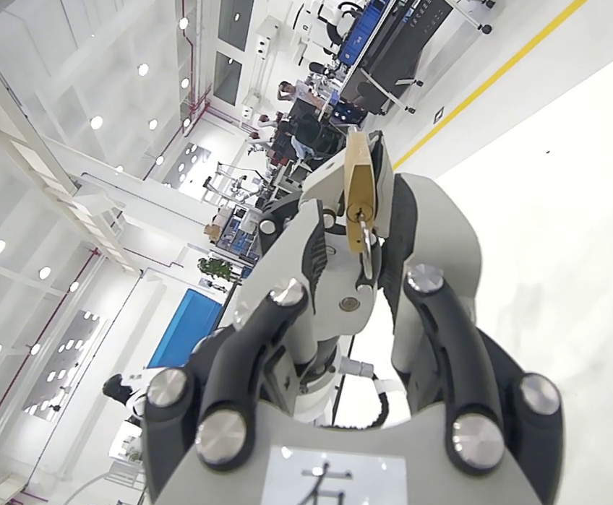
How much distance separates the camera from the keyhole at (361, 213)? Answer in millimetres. approx. 156 millimetres
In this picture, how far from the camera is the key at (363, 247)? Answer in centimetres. approx. 15.8 centimetres
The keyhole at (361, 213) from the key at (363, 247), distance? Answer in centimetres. approx. 1.5 centimetres
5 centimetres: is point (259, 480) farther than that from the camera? yes
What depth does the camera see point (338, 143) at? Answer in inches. approx. 200.2 inches
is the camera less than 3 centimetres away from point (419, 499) no
